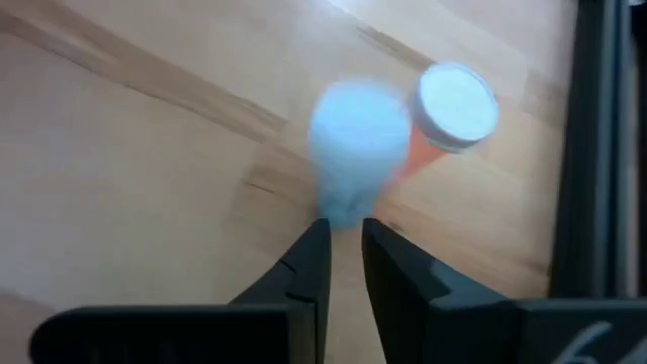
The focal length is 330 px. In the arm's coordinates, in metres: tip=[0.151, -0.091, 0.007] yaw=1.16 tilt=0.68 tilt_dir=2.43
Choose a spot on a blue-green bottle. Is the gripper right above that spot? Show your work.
Blue-green bottle: at (353, 141)
Where the gripper would land: (332, 242)
Error right in the image ≈ -0.011 m (measured parallel to the ground, though from here the point appears right of the landing spot)
Error up in the image ≈ 0.019 m
Image right, in the arm's axes = (cos(yaw), sin(yaw)) = (cos(1.16), sin(1.16)) = (0.399, 0.917)
Image up, in the arm's axes = (-sin(yaw), cos(yaw)) = (-0.917, 0.399)
Move = error right × image right + error up × image up = -0.011 × (0.399, 0.917) + 0.019 × (-0.917, 0.399) = (-0.022, -0.003) m
Target = tip + move = (0.151, -0.091) + (-0.022, -0.003) = (0.129, -0.094) m
Length of the move = √((-0.022)² + (-0.003)²) = 0.022 m
Lined up (within 0.02 m)? 0.022 ≥ 0.02, so no
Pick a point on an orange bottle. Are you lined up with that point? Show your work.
Orange bottle: at (451, 111)
Where the gripper would land: (332, 242)
Error right in the image ≈ 0.018 m
Error up in the image ≈ 0.031 m
Image right, in the arm's axes = (cos(yaw), sin(yaw)) = (cos(1.16), sin(1.16)) = (0.399, 0.917)
Image up, in the arm's axes = (-sin(yaw), cos(yaw)) = (-0.917, 0.399)
Move = error right × image right + error up × image up = 0.018 × (0.399, 0.917) + 0.031 × (-0.917, 0.399) = (-0.021, 0.029) m
Target = tip + move = (0.151, -0.091) + (-0.021, 0.029) = (0.130, -0.062) m
Length of the move = √((-0.021)² + 0.029²) = 0.036 m
Lined up (within 0.02 m)? 0.036 ≥ 0.02, so no
